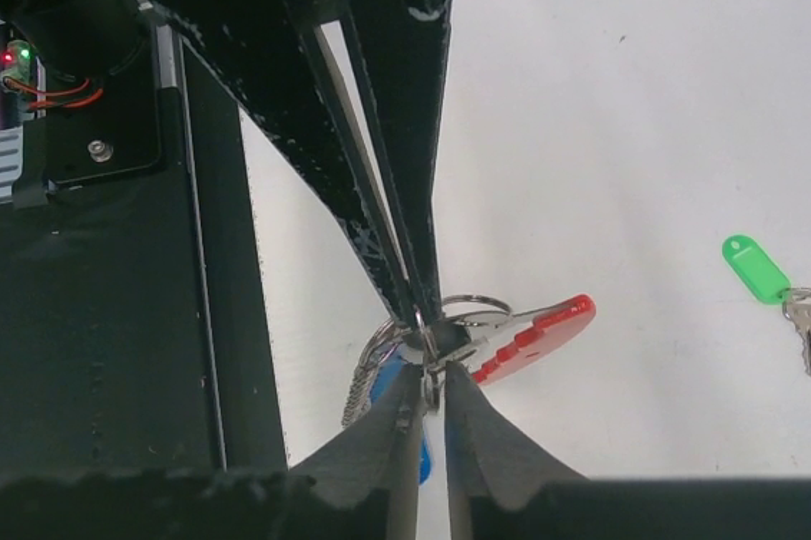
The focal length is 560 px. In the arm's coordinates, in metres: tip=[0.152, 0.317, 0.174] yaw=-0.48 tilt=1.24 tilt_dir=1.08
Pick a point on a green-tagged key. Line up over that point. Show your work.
Green-tagged key: pixel (765, 280)
Spot straight below the gripper: (429, 448)
Gap right in the picture ≈ 0.200 m
Gap up in the picture ≈ 0.097 m
Picture right, in the arm's axes = (cos(yaw), sin(yaw)) = (cos(-0.48), sin(-0.48)) = (0.887, -0.462)
Picture up, in the arm's axes = (-sin(yaw), cos(yaw)) = (0.462, 0.887)
Move = gap right · picture right + gap up · picture up = 0.200 · (0.887, -0.462) + 0.097 · (0.462, 0.887) = (0.222, -0.006) m
Target = tip + move = (0.152, 0.317) + (0.222, -0.006) = (0.374, 0.311) m
Length of the move = √(0.222² + (-0.006)²) = 0.222 m
Already lined up (within 0.02 m)? 0.222 ≥ 0.02, so no
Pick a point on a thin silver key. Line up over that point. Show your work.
Thin silver key: pixel (803, 305)
Spot straight below the gripper: (429, 448)
Gap right in the picture ≈ 0.221 m
Gap up in the picture ≈ 0.082 m
Picture right, in the arm's axes = (cos(yaw), sin(yaw)) = (cos(-0.48), sin(-0.48)) = (0.887, -0.462)
Picture up, in the arm's axes = (-sin(yaw), cos(yaw)) = (0.462, 0.887)
Move = gap right · picture right + gap up · picture up = 0.221 · (0.887, -0.462) + 0.082 · (0.462, 0.887) = (0.234, -0.029) m
Target = tip + move = (0.152, 0.317) + (0.234, -0.029) = (0.386, 0.288) m
Length of the move = √(0.234² + (-0.029)²) = 0.236 m
Already lined up (within 0.02 m)? 0.236 ≥ 0.02, so no
